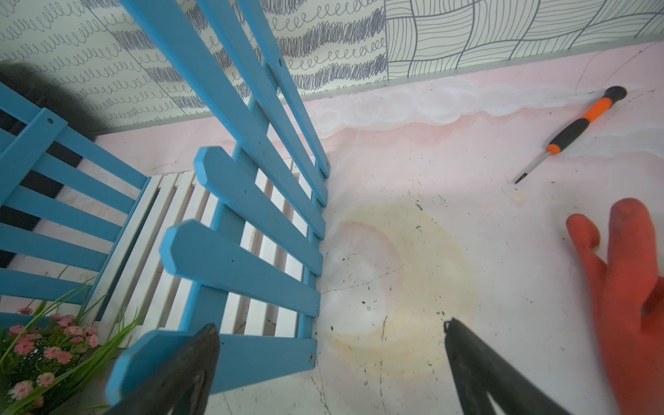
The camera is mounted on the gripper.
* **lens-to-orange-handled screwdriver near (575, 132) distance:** 226 mm
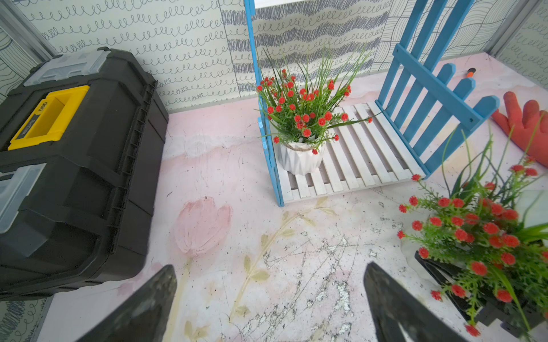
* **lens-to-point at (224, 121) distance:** 514 mm
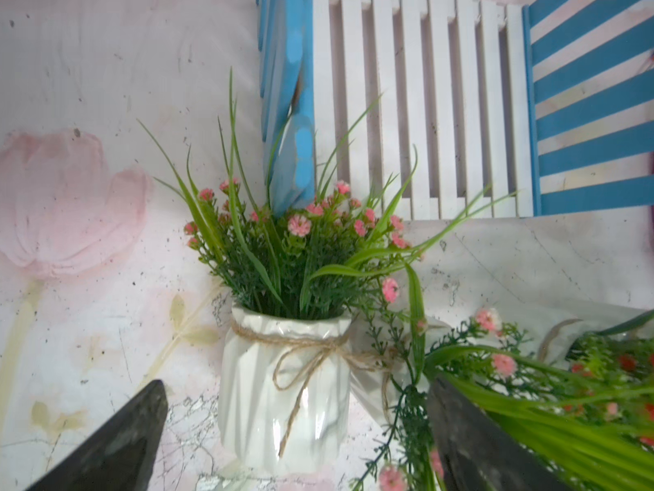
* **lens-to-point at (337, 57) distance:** 241 mm
